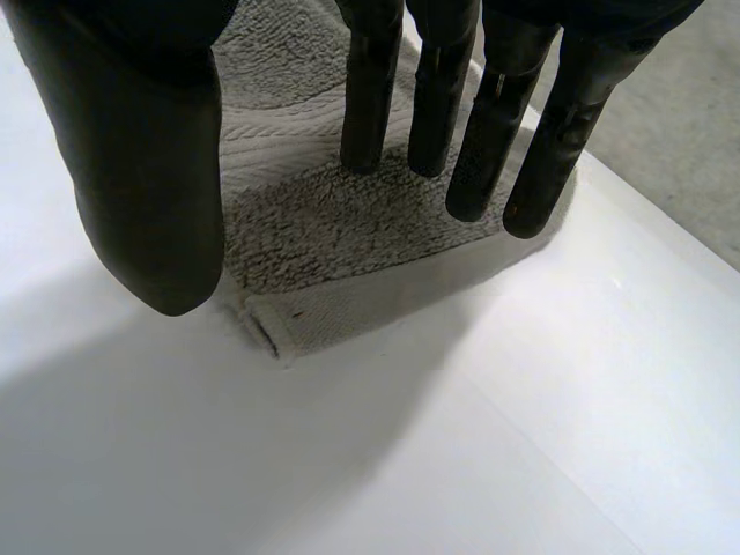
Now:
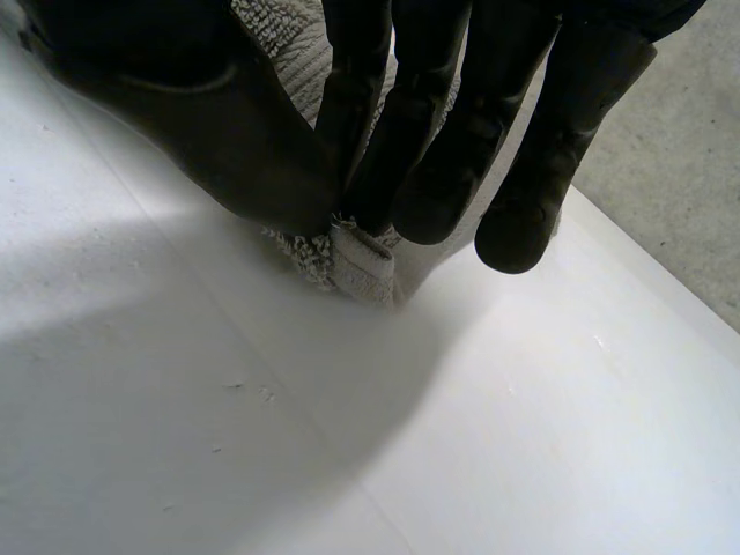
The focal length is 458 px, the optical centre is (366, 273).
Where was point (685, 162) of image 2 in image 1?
[688, 119]
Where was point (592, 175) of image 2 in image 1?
[602, 137]
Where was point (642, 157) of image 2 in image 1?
[647, 117]
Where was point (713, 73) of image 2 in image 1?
[713, 32]
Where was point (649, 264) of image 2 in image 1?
[657, 216]
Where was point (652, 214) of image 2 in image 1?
[659, 170]
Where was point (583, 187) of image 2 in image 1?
[594, 150]
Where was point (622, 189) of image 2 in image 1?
[630, 148]
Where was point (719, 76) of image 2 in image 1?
[719, 35]
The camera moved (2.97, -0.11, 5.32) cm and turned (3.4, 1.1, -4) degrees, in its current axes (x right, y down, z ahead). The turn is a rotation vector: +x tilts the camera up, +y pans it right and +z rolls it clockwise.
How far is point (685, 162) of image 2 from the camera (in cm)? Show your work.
Match in image 1: (688, 119)
Lens distortion: small
With the camera's turn undone = (688, 119) rotated by (-3.4, -1.1, 4) degrees = (679, 172)
Disparity in y = 172 − 162 = 10 px
Pixels from centre = 172 − 273 = -101 px
Depth = (focal length × move down − pixels from centre × move ahead) ÷ disparity = (458 × (-0.11) − (-101) × 5.32) ÷ 10 = (-50.38 − (-537.32)) ÷ 10 = 486.94 ÷ 10 = 48.7 cm
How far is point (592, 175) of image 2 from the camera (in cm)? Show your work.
Match in image 1: (602, 137)
Lens distortion: small
With the camera's turn undone = (602, 137) rotated by (-3.4, -1.1, 4) degrees = (595, 183)
Disparity in y = 183 − 175 = 8 px, too small to triangulate
Estimated depth ≈ 54.8 cm
